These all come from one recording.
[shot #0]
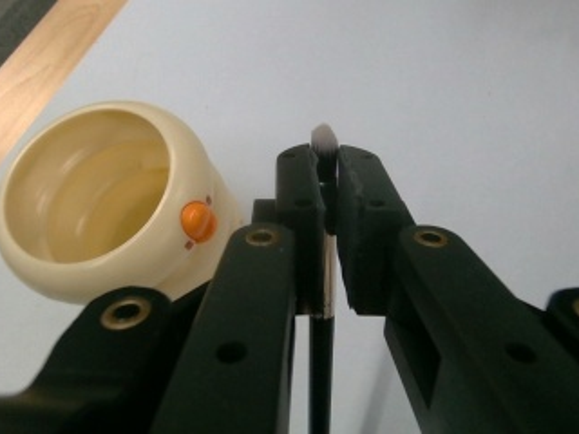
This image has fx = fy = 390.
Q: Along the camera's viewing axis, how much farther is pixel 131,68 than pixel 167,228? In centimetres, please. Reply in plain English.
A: Approximately 17 centimetres.
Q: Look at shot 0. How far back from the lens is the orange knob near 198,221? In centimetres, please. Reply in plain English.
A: It's about 17 centimetres away.
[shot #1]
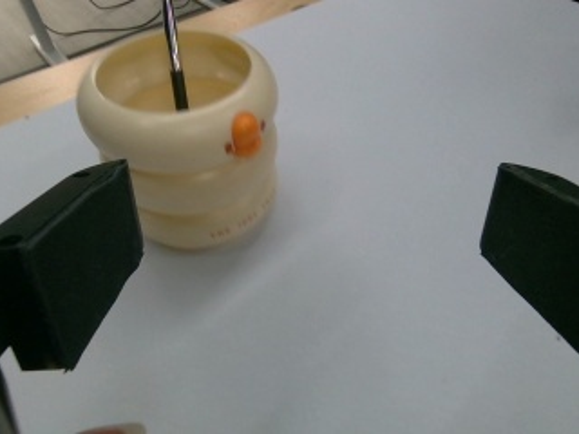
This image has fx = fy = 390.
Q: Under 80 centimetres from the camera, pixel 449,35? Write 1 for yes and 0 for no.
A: 1
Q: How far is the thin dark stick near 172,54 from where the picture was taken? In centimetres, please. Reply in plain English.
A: Roughly 21 centimetres.
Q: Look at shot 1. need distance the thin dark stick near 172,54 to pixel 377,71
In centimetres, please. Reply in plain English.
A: Around 23 centimetres.
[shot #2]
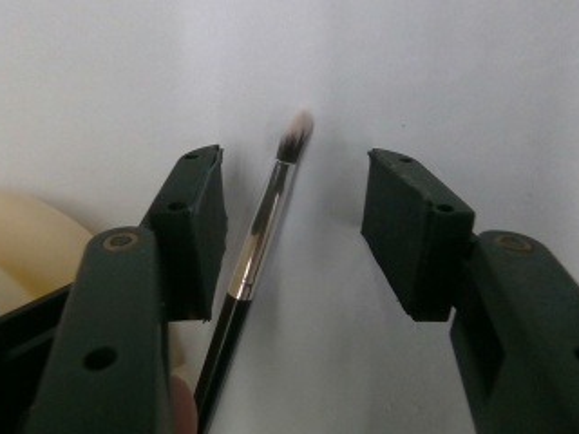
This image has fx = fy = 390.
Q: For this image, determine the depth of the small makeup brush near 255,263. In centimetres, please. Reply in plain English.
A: The depth is 11 centimetres.
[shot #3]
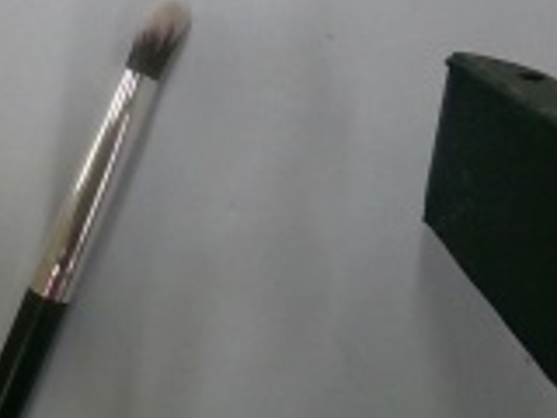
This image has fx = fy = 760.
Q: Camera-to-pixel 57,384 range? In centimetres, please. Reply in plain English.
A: Around 13 centimetres.
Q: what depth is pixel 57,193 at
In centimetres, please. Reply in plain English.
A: The camera is 13 centimetres from pixel 57,193.
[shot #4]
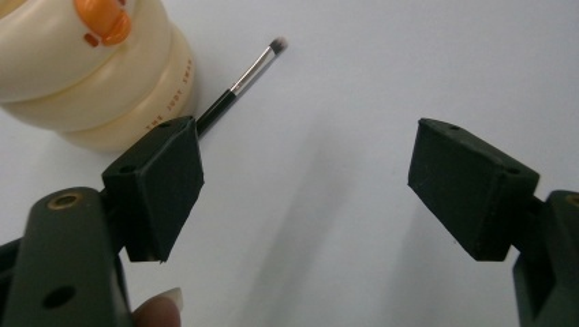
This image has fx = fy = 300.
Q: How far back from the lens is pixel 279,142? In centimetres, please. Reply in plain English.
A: Somewhere near 19 centimetres.
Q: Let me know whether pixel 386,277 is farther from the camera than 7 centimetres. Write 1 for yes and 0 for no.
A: 1
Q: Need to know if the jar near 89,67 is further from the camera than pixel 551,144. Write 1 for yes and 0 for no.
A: 0
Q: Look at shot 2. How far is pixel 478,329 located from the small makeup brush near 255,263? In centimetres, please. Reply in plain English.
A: Best guess: 6 centimetres.
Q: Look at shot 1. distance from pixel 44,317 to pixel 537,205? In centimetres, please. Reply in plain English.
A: They're about 9 centimetres apart.
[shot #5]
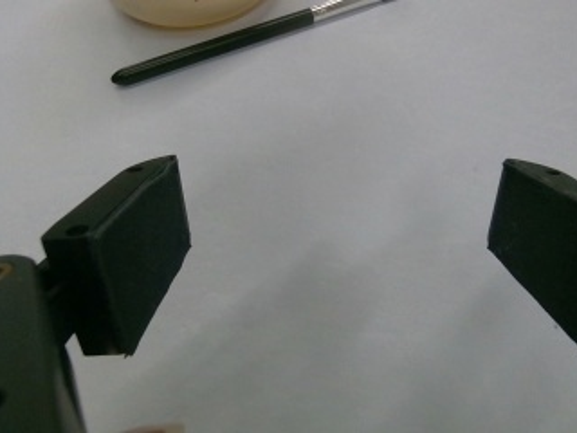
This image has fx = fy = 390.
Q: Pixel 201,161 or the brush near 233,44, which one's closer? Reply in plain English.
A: The nearer one is pixel 201,161.
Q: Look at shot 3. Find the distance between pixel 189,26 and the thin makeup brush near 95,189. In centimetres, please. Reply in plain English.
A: Approximately 3 centimetres.
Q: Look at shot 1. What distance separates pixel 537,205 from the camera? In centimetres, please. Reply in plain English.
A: Its depth is about 8 centimetres.
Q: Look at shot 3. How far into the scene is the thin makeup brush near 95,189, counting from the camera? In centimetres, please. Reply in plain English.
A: Roughly 13 centimetres from the viewpoint.
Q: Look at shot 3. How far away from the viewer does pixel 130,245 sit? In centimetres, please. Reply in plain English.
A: That's 13 centimetres.
